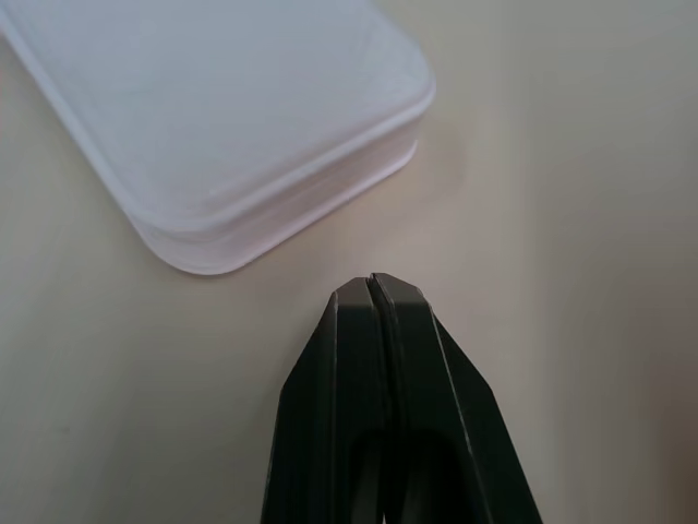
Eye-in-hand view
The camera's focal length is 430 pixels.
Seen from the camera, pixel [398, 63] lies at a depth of 10.7 cm.
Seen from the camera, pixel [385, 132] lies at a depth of 10.1 cm.
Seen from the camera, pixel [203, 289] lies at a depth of 10.4 cm.
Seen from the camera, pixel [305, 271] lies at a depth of 10.9 cm.
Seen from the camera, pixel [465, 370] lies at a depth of 6.4 cm.
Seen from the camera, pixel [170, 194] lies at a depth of 8.6 cm.
